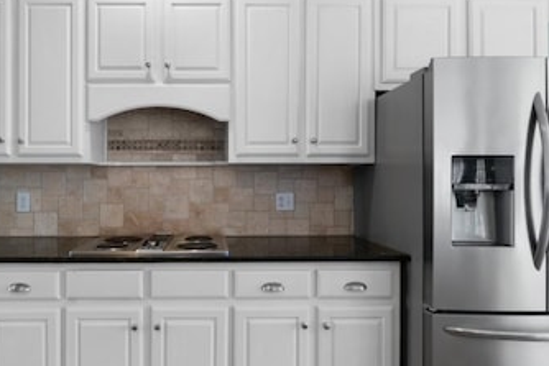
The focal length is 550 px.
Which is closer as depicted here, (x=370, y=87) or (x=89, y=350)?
(x=89, y=350)

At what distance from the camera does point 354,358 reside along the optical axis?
2660 millimetres

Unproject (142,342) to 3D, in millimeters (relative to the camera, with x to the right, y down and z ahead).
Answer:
(-627, 751, 2517)

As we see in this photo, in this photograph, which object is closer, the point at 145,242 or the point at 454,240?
the point at 454,240

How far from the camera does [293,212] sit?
3408 mm

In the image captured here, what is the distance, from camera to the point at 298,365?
103 inches

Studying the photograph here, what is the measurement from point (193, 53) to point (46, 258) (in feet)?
4.35

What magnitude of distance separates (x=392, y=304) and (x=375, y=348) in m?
0.22

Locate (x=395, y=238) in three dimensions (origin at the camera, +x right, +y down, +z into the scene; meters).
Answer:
(0.60, 0.28, 2.83)

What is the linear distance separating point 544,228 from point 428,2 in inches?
55.5

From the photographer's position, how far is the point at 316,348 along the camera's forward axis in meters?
2.64

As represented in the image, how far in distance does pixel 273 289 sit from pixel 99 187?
1331 mm

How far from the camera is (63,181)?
323cm

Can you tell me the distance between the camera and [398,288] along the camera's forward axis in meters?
2.70

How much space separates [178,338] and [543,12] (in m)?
2.65

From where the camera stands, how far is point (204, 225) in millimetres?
3336

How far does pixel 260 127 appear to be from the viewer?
3.01 m

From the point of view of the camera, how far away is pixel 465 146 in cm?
240

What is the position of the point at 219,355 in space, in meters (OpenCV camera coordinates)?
(-0.27, 0.82, 2.57)

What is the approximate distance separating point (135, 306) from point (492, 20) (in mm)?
2449
